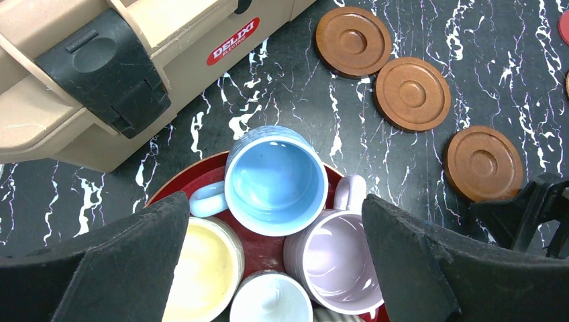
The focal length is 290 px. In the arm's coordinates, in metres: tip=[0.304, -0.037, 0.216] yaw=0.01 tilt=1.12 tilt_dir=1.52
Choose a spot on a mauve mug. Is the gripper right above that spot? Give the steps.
Mauve mug: pixel (329, 263)
Going straight down, the gripper lands at: (258, 215)
Error right in the image: about 0.083 m
Error up in the image: about -0.049 m
Image right, in the arm's axes = (cos(yaw), sin(yaw)) = (cos(0.01), sin(0.01)) = (1.000, 0.010)
Image up, in the arm's axes = (-sin(yaw), cos(yaw)) = (-0.010, 1.000)
Move = error right * image right + error up * image up = 0.083 * (1.000, 0.010) + (-0.049) * (-0.010, 1.000) = (0.083, -0.048) m
New position = tip + move = (0.304, -0.037) + (0.083, -0.048) = (0.387, -0.085) m
Length of the move = sqrt(0.083^2 + (-0.048)^2) = 0.096 m
Lined up (within 0.02 m)? 0.096 >= 0.02, so no
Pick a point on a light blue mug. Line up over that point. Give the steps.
Light blue mug: pixel (271, 191)
Going straight down, the gripper lands at: (258, 215)
Error right in the image: about 0.016 m
Error up in the image: about 0.029 m
Image right, in the arm's axes = (cos(yaw), sin(yaw)) = (cos(0.01), sin(0.01)) = (1.000, 0.010)
Image up, in the arm's axes = (-sin(yaw), cos(yaw)) = (-0.010, 1.000)
Move = error right * image right + error up * image up = 0.016 * (1.000, 0.010) + 0.029 * (-0.010, 1.000) = (0.016, 0.029) m
New position = tip + move = (0.304, -0.037) + (0.016, 0.029) = (0.320, -0.008) m
Length of the move = sqrt(0.016^2 + 0.029^2) = 0.033 m
Lined up already (within 0.02 m)? 0.033 >= 0.02, so no
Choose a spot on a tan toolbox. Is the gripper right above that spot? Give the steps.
Tan toolbox: pixel (109, 63)
Going straight down, the gripper lands at: (258, 215)
Error right in the image: about -0.094 m
Error up in the image: about 0.075 m
Image right, in the arm's axes = (cos(yaw), sin(yaw)) = (cos(0.01), sin(0.01)) = (1.000, 0.010)
Image up, in the arm's axes = (-sin(yaw), cos(yaw)) = (-0.010, 1.000)
Move = error right * image right + error up * image up = -0.094 * (1.000, 0.010) + 0.075 * (-0.010, 1.000) = (-0.095, 0.074) m
New position = tip + move = (0.304, -0.037) + (-0.095, 0.074) = (0.209, 0.037) m
Length of the move = sqrt((-0.095)^2 + 0.074^2) = 0.120 m
Lined up (within 0.02 m)? 0.120 >= 0.02, so no
